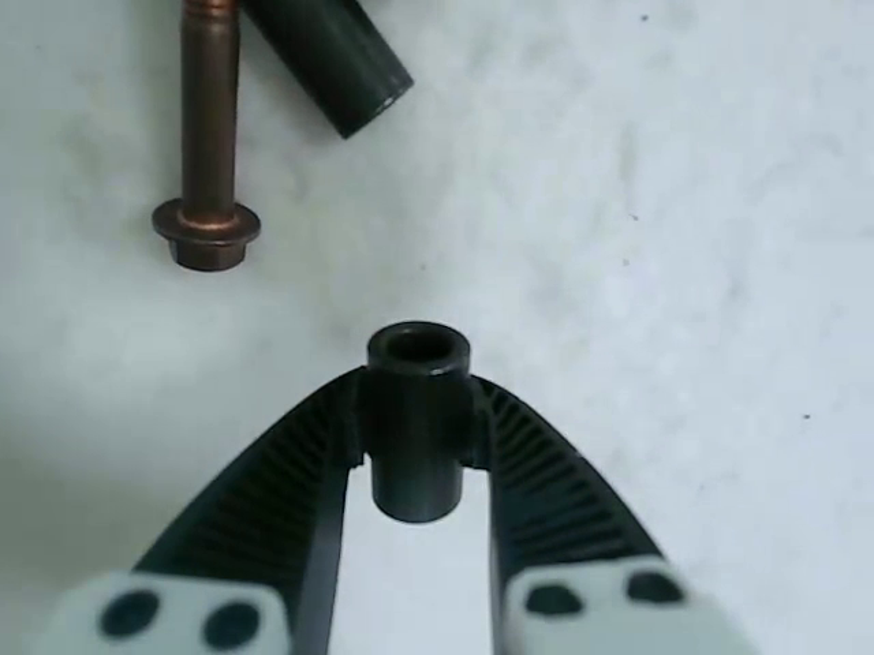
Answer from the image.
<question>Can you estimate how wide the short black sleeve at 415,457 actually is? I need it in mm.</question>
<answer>26 millimetres</answer>
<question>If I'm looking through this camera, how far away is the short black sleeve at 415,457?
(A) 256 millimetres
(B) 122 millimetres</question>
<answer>(B) 122 millimetres</answer>
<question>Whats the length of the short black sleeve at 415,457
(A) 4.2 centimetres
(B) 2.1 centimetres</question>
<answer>(A) 4.2 centimetres</answer>
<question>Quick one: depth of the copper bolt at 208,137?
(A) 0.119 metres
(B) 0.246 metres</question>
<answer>(A) 0.119 metres</answer>
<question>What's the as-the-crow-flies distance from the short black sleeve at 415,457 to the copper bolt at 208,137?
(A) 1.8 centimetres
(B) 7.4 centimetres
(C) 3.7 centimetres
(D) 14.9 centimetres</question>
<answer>(B) 7.4 centimetres</answer>
